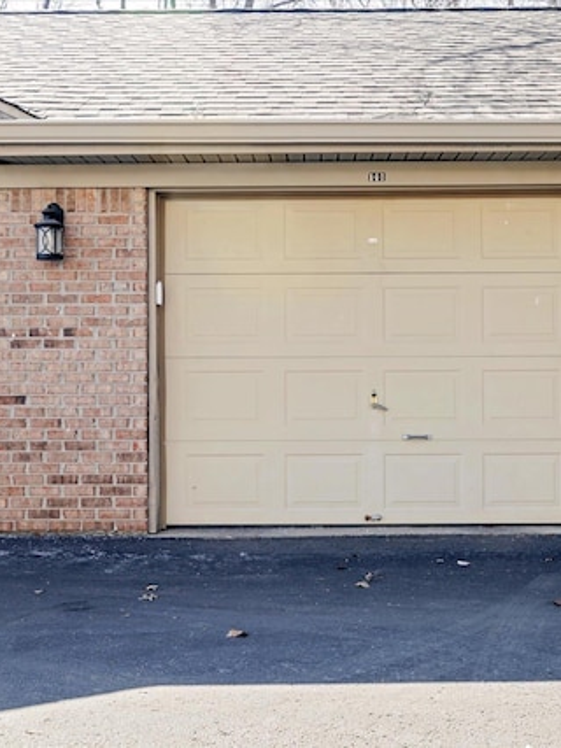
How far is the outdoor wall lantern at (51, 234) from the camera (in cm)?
716.4
